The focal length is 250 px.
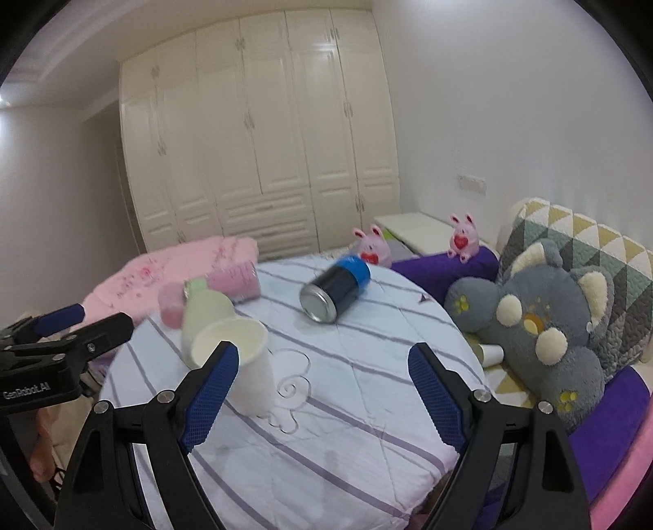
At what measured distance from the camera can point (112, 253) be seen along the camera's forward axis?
2282 millimetres

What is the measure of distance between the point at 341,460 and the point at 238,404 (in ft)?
0.364

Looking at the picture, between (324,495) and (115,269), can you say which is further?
(115,269)

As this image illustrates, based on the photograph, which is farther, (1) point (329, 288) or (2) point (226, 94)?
(2) point (226, 94)

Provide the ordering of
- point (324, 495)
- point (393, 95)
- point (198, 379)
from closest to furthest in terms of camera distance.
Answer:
point (198, 379) < point (324, 495) < point (393, 95)

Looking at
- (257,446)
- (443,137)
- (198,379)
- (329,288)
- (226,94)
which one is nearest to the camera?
(198,379)

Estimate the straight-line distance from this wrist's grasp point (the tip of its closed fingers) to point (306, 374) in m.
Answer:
0.164

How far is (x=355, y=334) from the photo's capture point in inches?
12.95

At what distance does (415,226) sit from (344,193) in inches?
29.70

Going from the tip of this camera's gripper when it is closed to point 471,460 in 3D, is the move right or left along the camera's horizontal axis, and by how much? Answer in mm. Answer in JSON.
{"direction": "right", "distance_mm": 38}

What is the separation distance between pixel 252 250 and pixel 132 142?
1596 mm

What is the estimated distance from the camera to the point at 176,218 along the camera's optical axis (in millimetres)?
1866

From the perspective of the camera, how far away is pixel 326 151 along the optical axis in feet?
6.063

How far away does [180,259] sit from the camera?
4.111ft

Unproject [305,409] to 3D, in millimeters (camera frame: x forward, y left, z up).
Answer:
(231, 16, -131)

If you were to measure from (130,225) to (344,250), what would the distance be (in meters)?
3.057

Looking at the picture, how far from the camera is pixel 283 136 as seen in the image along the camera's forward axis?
5.722ft

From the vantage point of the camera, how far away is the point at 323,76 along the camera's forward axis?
5.081ft

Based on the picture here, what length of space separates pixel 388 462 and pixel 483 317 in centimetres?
64.5

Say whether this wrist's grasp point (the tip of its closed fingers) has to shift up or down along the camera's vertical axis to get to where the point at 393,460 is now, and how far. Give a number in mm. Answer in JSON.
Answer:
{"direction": "down", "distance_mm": 115}

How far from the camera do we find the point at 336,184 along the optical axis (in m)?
1.982

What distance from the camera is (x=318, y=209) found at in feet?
6.714

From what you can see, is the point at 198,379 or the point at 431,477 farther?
the point at 431,477

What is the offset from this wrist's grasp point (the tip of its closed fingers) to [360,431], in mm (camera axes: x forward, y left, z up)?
(69, -34, -102)

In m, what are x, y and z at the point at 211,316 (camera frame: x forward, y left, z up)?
(0.304, 0.143, -0.047)

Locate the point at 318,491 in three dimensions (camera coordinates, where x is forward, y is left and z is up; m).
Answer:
(0.150, 0.002, -0.169)

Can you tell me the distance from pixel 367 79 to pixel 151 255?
2155 mm
